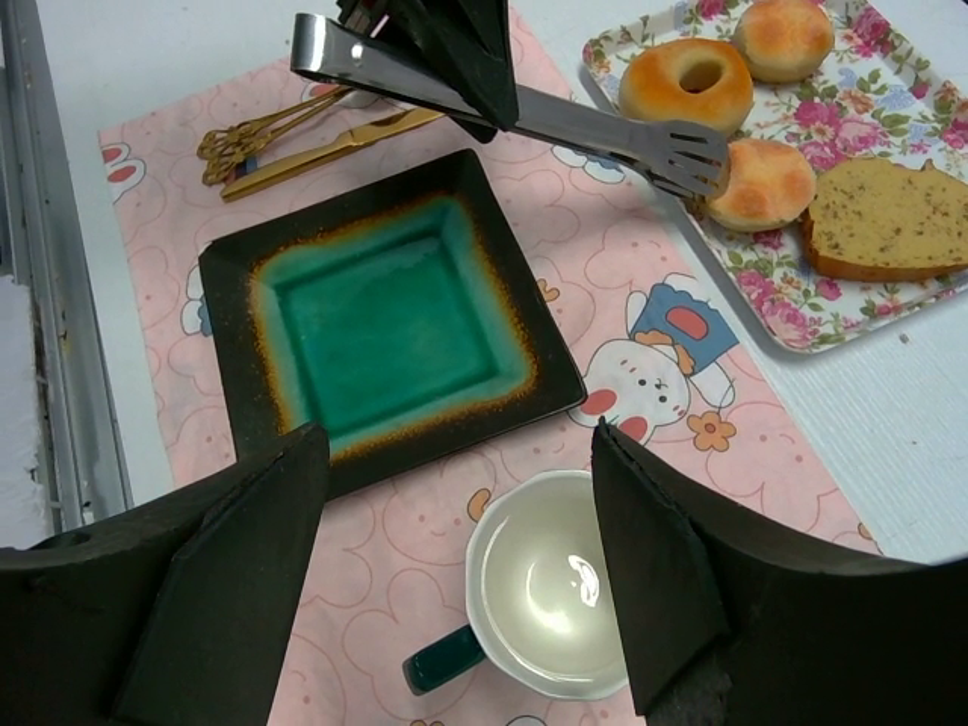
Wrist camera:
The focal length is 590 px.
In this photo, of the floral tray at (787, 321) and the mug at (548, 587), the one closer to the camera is the mug.
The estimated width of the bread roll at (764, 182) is 5.2 centimeters.
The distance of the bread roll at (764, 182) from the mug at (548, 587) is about 27.5 centimeters.
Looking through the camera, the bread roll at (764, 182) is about 36.4 centimeters away.
